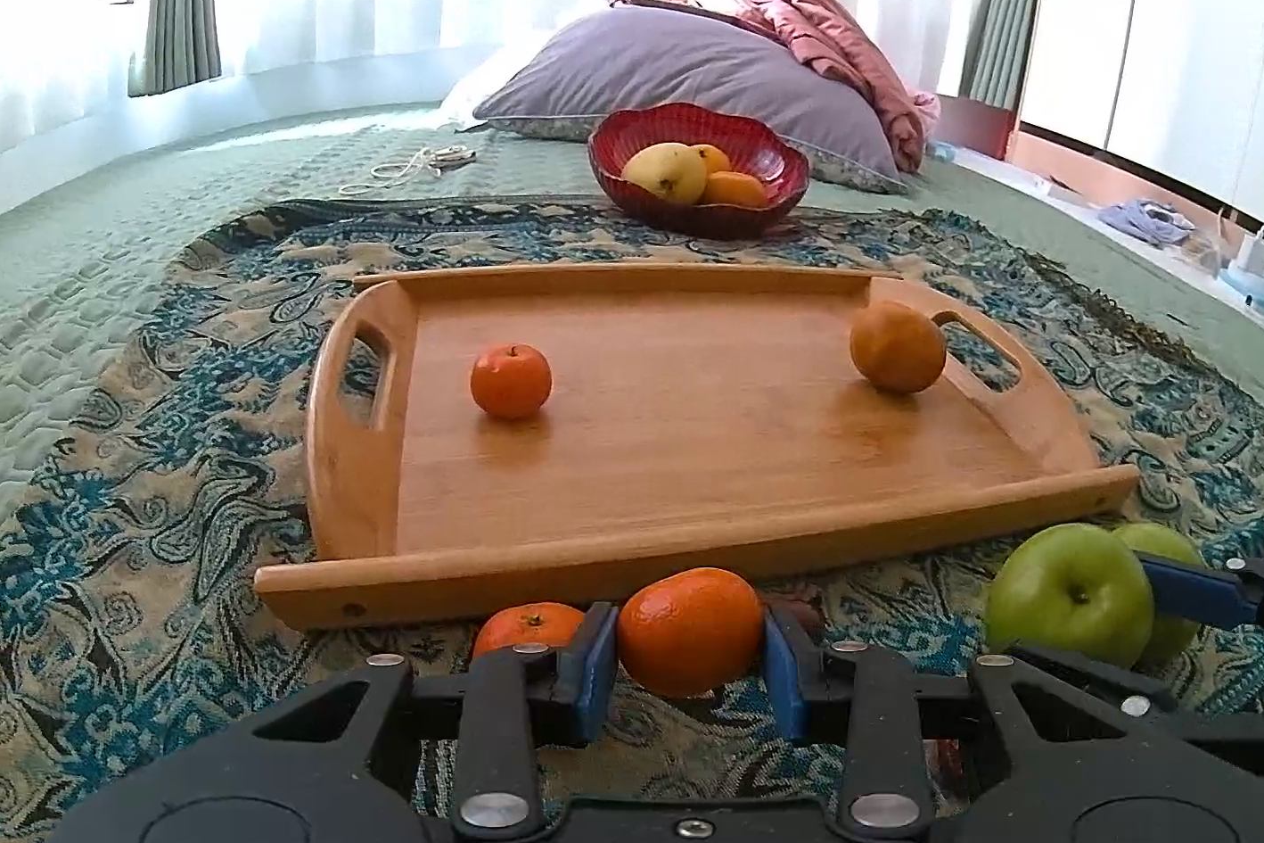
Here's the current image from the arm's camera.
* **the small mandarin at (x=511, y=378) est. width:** 1.4 inches
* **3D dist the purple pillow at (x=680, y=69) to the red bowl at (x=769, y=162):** 16.1 inches
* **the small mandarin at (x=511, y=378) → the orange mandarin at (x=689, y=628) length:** 6.6 inches
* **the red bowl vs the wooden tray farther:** The red bowl
